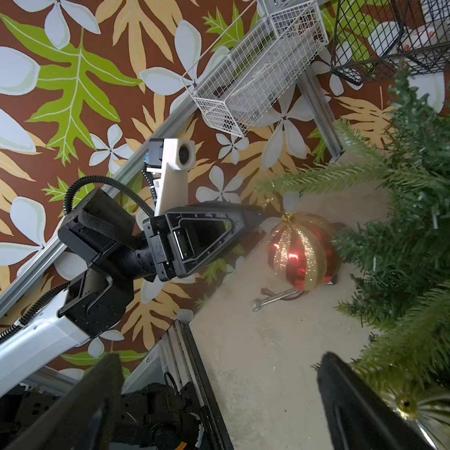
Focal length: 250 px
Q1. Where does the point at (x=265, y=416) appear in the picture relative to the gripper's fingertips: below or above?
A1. Below

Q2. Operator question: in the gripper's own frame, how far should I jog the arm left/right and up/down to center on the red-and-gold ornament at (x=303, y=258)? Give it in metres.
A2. Right 0.081 metres / down 0.049 metres

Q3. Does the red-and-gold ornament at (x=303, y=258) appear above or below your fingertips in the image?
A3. Above

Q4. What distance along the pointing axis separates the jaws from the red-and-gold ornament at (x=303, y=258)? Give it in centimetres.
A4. 14.3 centimetres

